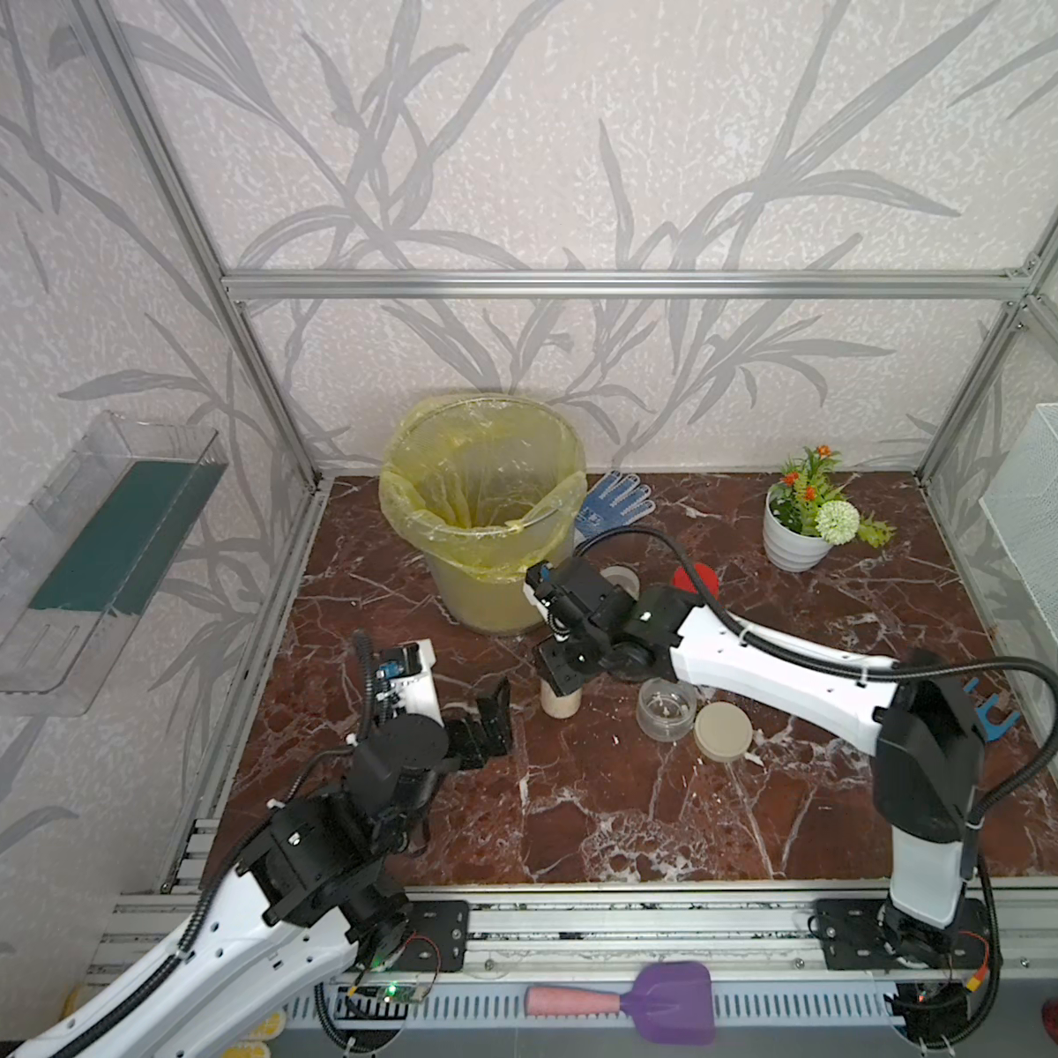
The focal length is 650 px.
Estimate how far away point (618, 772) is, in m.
0.877
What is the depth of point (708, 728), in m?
0.899
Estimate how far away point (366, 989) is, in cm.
72.1
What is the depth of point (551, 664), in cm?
73.2
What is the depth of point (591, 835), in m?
0.828
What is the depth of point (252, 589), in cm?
108.8
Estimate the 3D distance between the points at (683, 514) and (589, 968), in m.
0.705
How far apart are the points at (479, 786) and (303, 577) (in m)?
0.482
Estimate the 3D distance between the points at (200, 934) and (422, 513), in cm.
45.9
